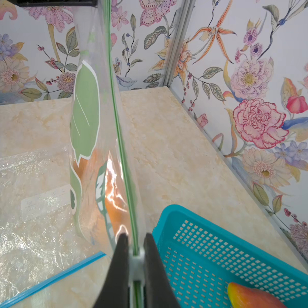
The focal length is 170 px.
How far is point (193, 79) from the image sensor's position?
0.701 metres

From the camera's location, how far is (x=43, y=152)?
48.9 centimetres

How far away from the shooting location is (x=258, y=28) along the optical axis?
1.505 ft

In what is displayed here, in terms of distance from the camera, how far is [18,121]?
1.740 feet

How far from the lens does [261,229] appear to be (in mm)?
506

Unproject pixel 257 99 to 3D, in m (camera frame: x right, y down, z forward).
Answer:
(0.289, -0.146, 0.507)

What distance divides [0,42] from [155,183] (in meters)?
0.614

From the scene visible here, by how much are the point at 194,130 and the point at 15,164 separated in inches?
23.85

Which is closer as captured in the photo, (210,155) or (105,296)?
(105,296)

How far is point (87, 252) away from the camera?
1.232 ft

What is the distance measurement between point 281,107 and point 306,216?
264mm

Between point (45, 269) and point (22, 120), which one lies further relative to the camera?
point (22, 120)

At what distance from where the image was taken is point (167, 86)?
2.782 ft

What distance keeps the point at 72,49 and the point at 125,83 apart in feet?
0.798

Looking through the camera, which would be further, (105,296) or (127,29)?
(127,29)

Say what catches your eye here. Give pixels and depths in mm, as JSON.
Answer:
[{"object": "small white slider", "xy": [137, 262], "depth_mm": 82}]

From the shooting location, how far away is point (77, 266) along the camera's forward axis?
357mm

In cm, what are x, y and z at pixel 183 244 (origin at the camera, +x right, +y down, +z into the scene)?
(6.7, 19.4, 41.4)
